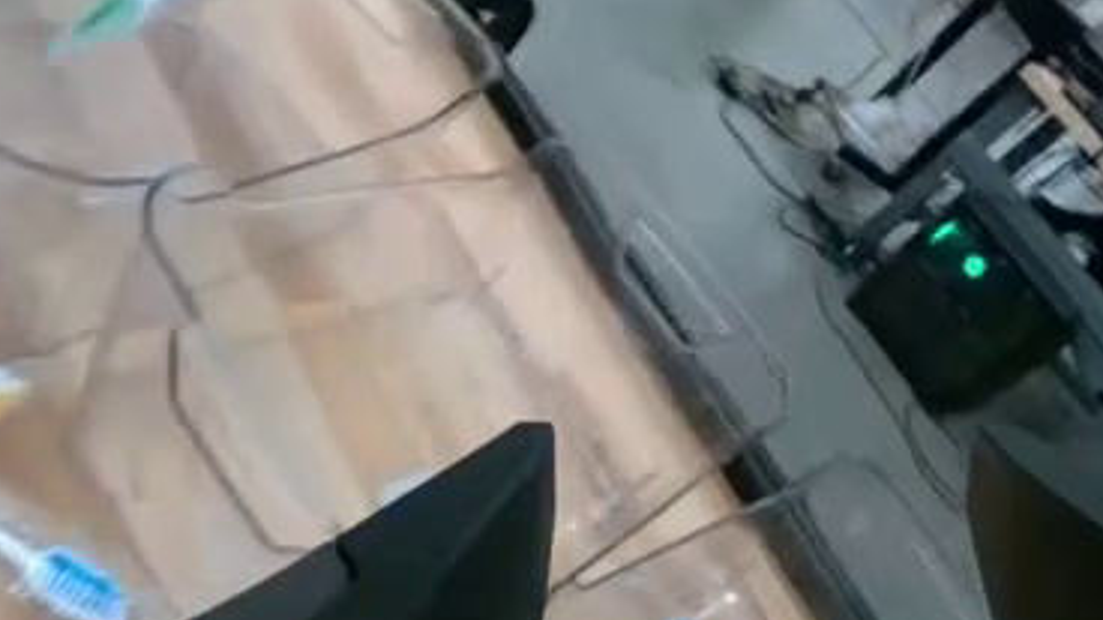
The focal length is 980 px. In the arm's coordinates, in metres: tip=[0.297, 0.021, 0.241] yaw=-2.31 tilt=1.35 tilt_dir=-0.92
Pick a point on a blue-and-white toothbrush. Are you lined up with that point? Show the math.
Blue-and-white toothbrush: pixel (67, 582)
Where the gripper would land if it went straight down: below the image
Gap right in the image ≈ -0.052 m
Gap up in the image ≈ 0.109 m
Image right, in the arm's axes = (cos(yaw), sin(yaw)) = (cos(-2.31), sin(-2.31)) = (-0.674, -0.739)
Image up, in the arm's axes = (-sin(yaw), cos(yaw)) = (0.739, -0.674)
Move = gap right × image right + gap up × image up = -0.052 × (-0.674, -0.739) + 0.109 × (0.739, -0.674) = (0.116, -0.035) m
New position = tip + move = (0.297, 0.021) + (0.116, -0.035) = (0.413, -0.014) m
Distance to move = √(0.116² + (-0.035)²) = 0.121 m
Lined up (within 0.02 m)? 0.121 ≥ 0.02, so no
